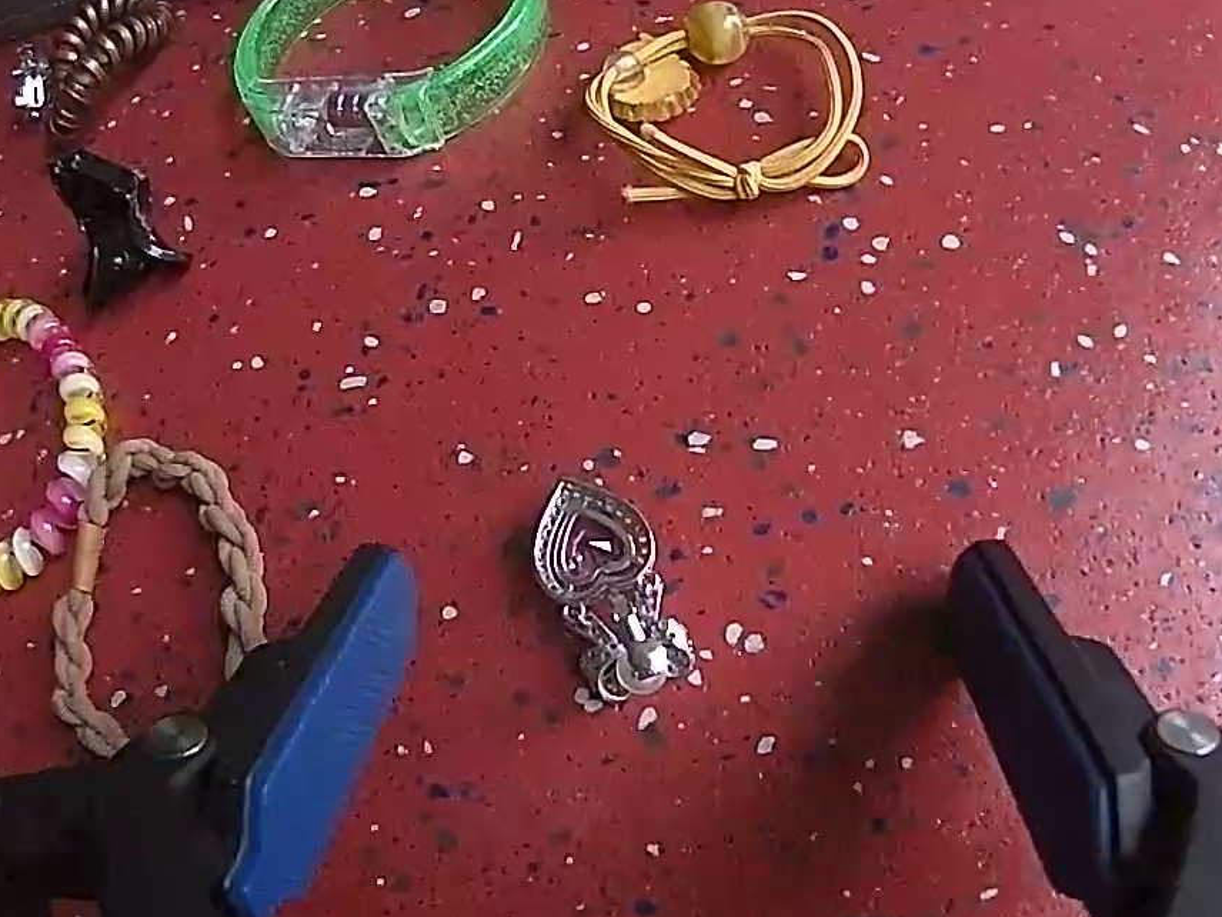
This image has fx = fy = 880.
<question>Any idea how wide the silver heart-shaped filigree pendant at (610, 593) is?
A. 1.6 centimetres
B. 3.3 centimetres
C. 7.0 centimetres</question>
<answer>A</answer>
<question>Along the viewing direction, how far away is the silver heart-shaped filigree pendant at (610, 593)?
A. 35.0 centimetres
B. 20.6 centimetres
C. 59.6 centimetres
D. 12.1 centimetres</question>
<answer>D</answer>
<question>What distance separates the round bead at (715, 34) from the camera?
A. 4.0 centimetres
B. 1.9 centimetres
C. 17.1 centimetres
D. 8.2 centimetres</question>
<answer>C</answer>
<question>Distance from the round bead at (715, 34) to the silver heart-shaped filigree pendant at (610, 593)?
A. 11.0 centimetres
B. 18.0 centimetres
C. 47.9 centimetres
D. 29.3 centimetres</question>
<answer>A</answer>
